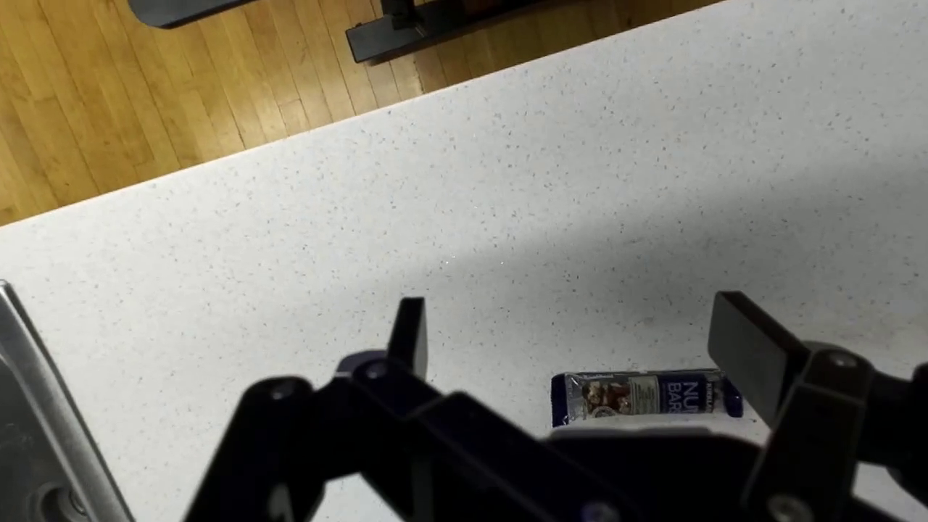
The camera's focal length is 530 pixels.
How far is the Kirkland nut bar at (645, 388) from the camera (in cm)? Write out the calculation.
True span ~ 3.5 cm
Endpoints: (645, 372), (647, 414)
Span in the image = sqrt((647 - 645)**2 + (414 - 372)**2) = 42 px
Depth = focal length * true span / span in the image = 530 * 3.5 / 42 = 44.2 cm
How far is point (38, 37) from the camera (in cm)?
128.9
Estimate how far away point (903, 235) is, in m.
0.422
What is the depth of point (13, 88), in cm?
132.4
